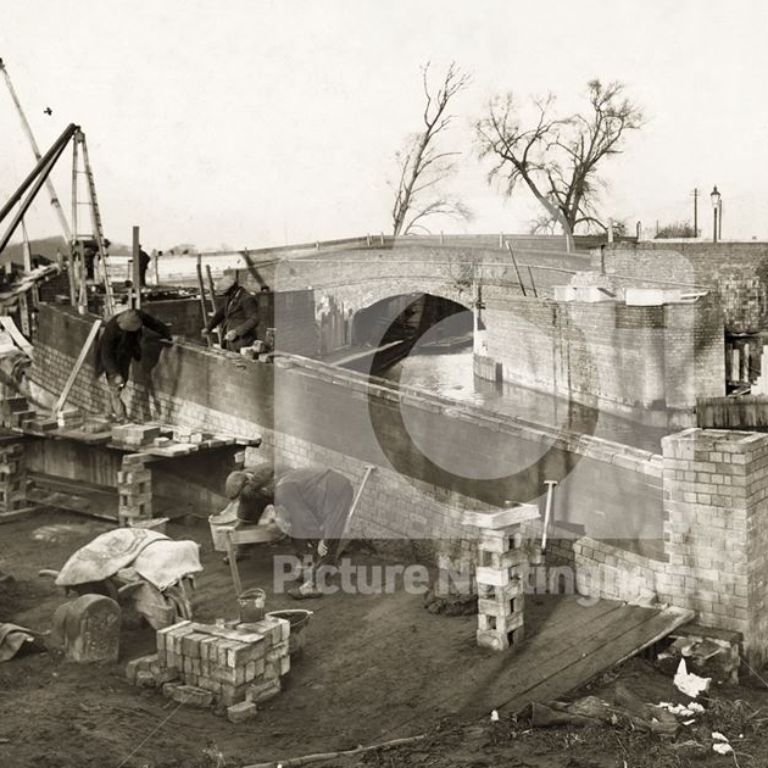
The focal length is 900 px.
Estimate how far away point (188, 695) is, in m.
6.027
